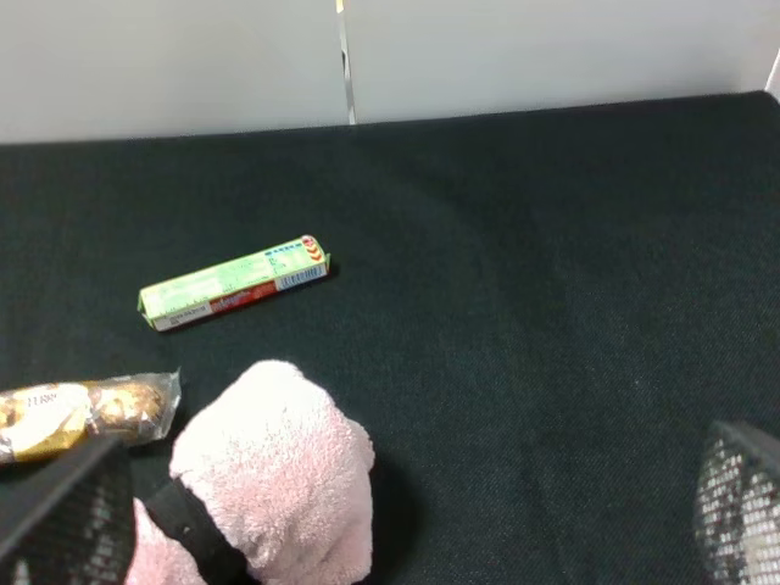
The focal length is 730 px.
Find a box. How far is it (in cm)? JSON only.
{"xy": [232, 284], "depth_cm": 51.4}
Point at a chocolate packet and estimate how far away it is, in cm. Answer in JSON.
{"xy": [79, 414], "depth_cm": 43.2}
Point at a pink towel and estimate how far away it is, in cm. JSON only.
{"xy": [274, 482], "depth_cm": 34.8}
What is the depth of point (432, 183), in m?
0.608
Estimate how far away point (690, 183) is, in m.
0.587
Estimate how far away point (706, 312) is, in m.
0.494
